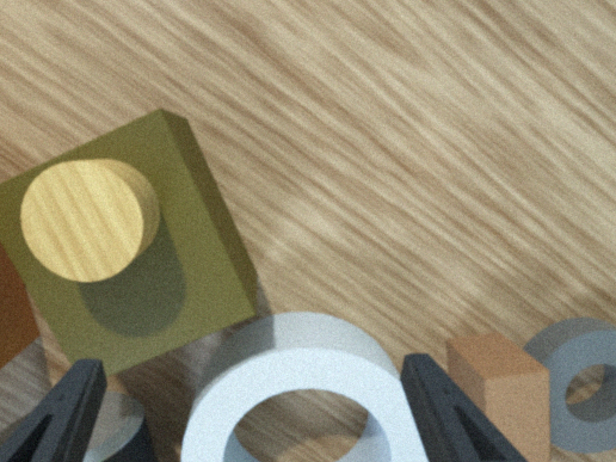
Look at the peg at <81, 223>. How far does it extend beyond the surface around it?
About 2.7 cm

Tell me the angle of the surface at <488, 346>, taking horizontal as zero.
About 90°

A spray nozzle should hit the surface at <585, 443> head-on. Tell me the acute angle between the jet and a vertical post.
About 0°

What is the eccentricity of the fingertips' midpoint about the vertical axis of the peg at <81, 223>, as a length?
About 6.0 cm

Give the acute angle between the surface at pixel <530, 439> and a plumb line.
About 90°

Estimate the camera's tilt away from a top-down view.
About 11°

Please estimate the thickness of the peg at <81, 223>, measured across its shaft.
About 3.7 cm

